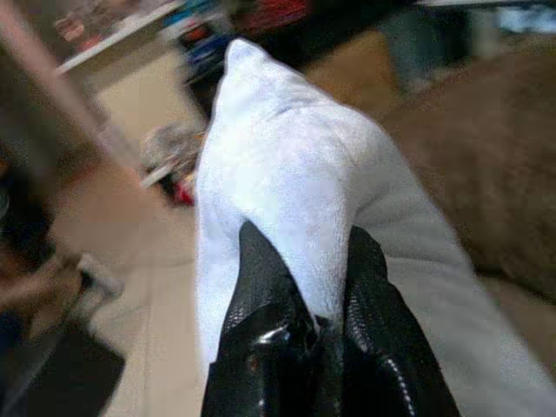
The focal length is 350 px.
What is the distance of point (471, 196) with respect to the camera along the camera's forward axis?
21.33 inches

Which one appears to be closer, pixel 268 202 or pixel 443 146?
pixel 268 202

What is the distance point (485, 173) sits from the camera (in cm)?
52.1

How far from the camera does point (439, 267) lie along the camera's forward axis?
0.123 m

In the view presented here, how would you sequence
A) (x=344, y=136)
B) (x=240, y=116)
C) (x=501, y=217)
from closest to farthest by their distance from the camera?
(x=344, y=136) < (x=240, y=116) < (x=501, y=217)

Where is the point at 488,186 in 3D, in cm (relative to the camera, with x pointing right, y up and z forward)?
(31.2, 2.7, 52.2)

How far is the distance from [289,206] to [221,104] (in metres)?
0.102

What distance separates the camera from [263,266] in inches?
2.52

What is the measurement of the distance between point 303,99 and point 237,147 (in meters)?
0.037

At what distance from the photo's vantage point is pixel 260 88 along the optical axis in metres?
0.149

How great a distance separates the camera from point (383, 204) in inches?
4.51

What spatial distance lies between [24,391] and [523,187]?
4.527 ft

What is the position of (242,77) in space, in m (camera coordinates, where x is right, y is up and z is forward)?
(-0.016, 0.058, 0.161)

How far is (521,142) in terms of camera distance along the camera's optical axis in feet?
1.579

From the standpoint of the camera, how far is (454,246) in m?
0.134

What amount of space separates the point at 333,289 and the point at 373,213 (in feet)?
0.178

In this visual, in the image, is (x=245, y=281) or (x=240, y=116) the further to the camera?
(x=240, y=116)

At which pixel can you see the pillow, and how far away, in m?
(286, 192), 0.073 m
